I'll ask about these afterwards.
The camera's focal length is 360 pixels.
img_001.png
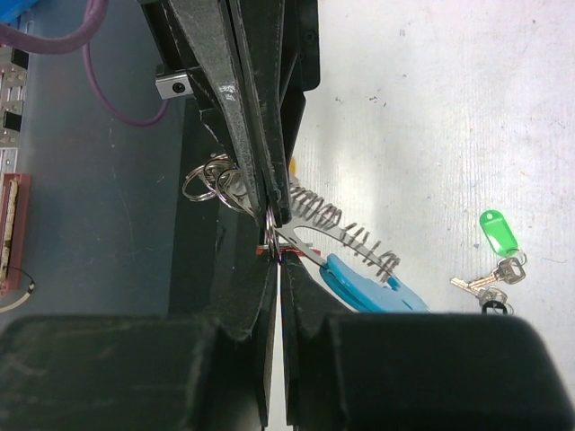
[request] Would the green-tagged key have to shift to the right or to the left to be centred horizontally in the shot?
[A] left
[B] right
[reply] A
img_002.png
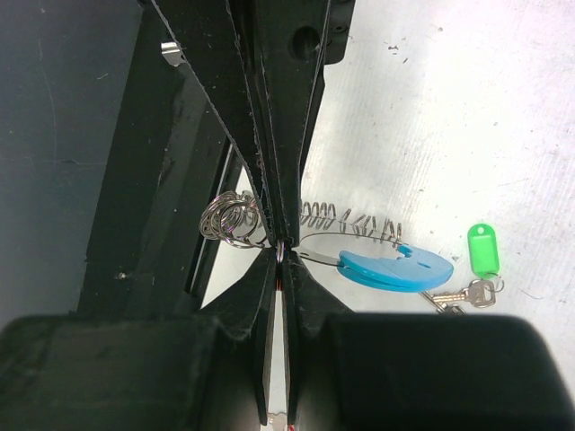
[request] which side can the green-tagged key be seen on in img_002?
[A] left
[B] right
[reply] B
